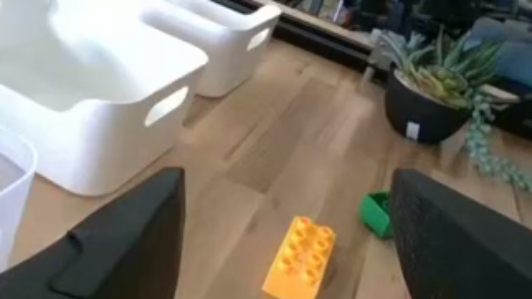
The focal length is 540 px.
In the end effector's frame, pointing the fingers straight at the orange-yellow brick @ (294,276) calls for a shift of 0.7 inches to the right and 6.1 inches down.
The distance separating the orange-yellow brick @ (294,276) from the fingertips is 9.1 inches.
